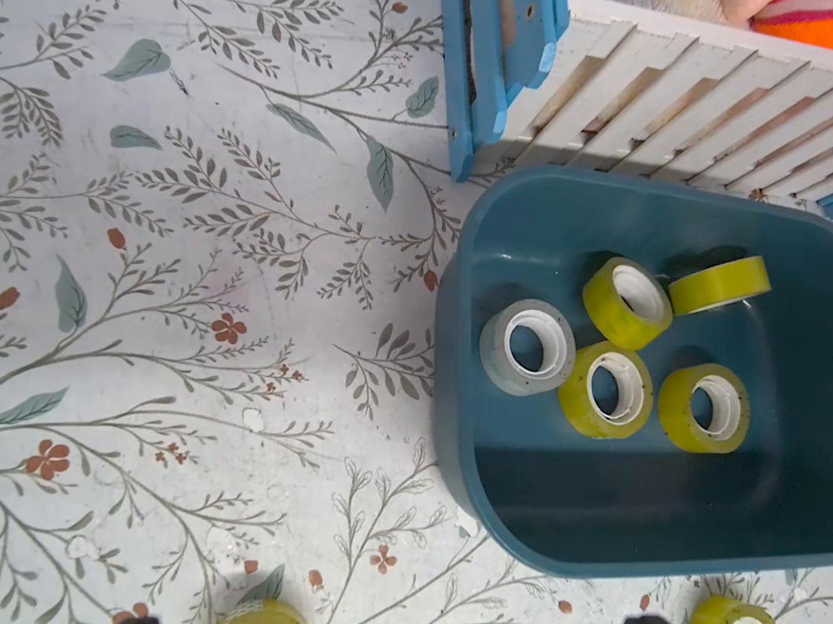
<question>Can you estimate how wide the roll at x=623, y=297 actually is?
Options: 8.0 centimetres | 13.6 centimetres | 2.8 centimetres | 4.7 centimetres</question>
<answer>4.7 centimetres</answer>
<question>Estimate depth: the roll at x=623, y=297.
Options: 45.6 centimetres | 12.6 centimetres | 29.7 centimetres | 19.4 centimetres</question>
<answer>29.7 centimetres</answer>
